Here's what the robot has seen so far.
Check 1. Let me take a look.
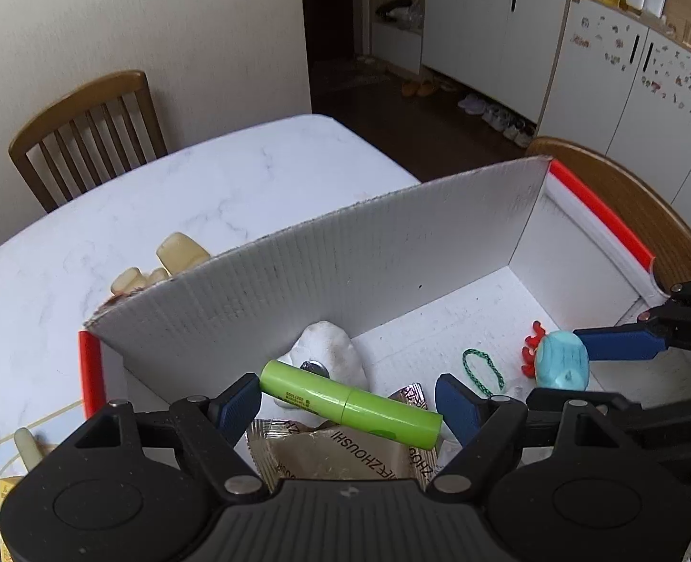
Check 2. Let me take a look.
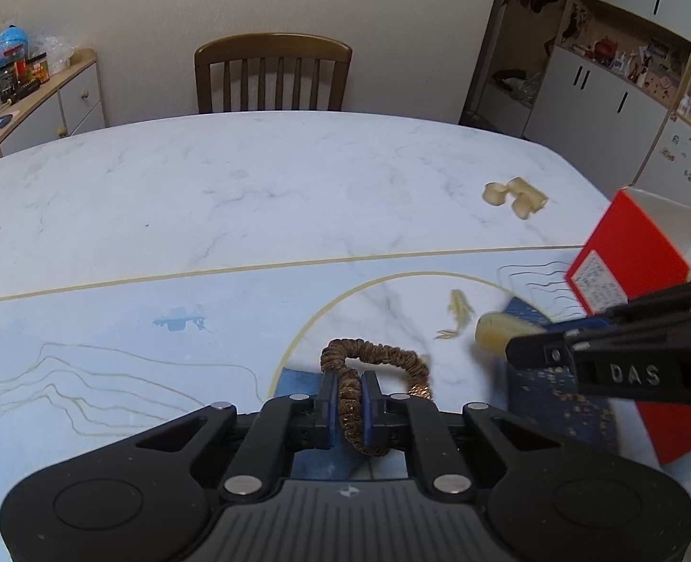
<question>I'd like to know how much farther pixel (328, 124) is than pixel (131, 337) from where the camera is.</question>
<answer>The range offset of pixel (328, 124) beyond pixel (131, 337) is 243 mm.</answer>
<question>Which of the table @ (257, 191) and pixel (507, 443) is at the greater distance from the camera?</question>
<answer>Of the table @ (257, 191) and pixel (507, 443), the one with the larger depth is the table @ (257, 191).</answer>
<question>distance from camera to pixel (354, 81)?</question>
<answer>The depth at pixel (354, 81) is 1054 mm.</answer>
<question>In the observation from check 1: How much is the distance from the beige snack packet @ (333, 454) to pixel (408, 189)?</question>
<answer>As the crow flies, the beige snack packet @ (333, 454) to pixel (408, 189) is 134 mm.</answer>
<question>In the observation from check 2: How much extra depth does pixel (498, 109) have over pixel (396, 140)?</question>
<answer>The additional distance from the camera to pixel (498, 109), beyond pixel (396, 140), is 2059 mm.</answer>
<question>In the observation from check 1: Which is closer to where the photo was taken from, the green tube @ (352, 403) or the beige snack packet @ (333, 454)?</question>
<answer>From the camera's viewpoint, the closer of the green tube @ (352, 403) and the beige snack packet @ (333, 454) is the green tube.</answer>
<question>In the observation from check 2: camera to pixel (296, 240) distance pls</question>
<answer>In camera coordinates, pixel (296, 240) has a depth of 277 mm.</answer>
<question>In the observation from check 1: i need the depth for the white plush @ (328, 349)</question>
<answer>The camera is separated from the white plush @ (328, 349) by 192 mm.</answer>
